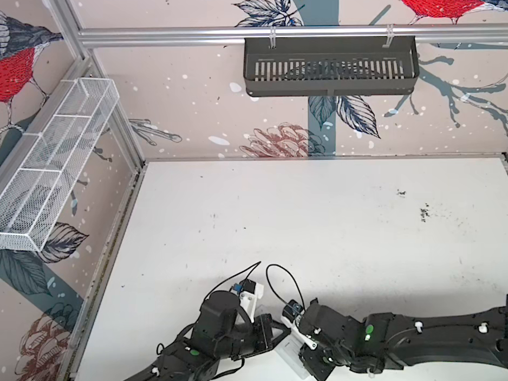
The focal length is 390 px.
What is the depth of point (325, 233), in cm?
107.6
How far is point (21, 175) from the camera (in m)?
0.74
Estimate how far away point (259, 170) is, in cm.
123.9
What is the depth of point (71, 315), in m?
0.95
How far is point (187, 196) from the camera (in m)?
1.18
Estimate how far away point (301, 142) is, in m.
1.26
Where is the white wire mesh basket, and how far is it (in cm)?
(24, 211), 72.9 cm
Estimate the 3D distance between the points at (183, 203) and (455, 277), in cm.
77.0
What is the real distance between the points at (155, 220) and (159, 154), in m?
0.27
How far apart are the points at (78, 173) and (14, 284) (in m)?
0.25
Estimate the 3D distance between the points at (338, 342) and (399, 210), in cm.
56.6
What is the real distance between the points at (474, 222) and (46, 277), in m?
1.07
